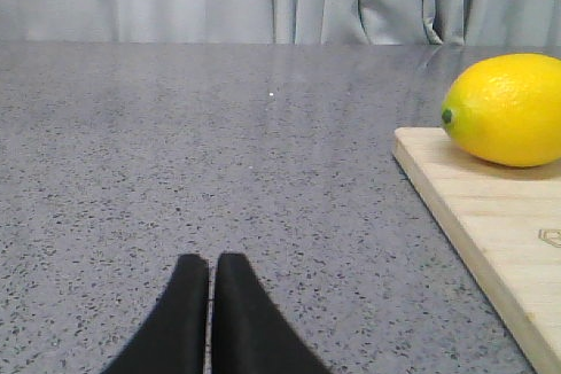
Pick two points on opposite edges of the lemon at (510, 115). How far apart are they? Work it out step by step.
True span: about 6.4 cm
Edges: (510, 54), (510, 165)
Apparent span = 165 - 54 = 111 px
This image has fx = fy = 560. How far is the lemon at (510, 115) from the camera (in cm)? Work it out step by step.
Depth = focal length * true span / apparent span = 560 * 6.4 / 111 = 32.3 cm
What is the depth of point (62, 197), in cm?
33.3
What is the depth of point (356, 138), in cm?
42.2
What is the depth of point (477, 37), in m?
0.700
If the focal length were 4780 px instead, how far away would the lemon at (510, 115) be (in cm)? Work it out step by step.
Depth = focal length * true span / apparent span = 4780 * 6.4 / 111 = 275.6 cm
